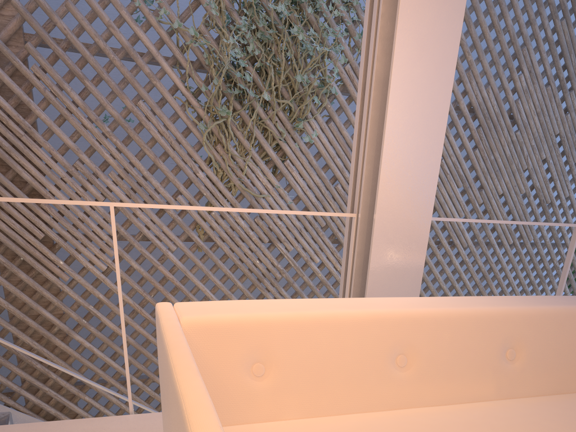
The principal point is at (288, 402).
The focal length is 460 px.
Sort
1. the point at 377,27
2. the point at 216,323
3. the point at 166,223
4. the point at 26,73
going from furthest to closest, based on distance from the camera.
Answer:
the point at 166,223
the point at 26,73
the point at 377,27
the point at 216,323

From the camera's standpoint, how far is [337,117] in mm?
2467

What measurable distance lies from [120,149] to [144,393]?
7.68 ft

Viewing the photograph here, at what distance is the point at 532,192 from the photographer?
14.9 ft

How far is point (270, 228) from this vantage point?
8.41 feet

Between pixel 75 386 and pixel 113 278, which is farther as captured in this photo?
pixel 113 278

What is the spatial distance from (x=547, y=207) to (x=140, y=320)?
3224 mm

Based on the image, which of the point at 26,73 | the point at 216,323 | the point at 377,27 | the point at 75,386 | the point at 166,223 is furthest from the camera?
the point at 166,223

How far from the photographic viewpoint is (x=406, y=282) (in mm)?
1144

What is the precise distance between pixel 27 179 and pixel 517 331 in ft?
7.03

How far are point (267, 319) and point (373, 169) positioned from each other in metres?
0.63

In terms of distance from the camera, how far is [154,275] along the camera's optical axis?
3.78 meters

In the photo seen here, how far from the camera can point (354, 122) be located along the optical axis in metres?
2.52

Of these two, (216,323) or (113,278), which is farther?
(113,278)

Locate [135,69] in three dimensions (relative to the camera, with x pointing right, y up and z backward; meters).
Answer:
(-0.69, 1.50, -2.08)

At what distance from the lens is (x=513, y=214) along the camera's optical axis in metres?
3.21

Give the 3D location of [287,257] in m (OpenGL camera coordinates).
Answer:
(0.00, 0.83, -2.66)

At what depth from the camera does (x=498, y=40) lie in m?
2.74

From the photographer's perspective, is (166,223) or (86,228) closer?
(86,228)

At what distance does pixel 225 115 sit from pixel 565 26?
2259mm

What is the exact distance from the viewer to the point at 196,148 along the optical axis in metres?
2.30

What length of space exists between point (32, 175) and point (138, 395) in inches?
46.3

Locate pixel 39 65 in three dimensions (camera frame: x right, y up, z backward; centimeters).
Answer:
(-164, 222, -305)
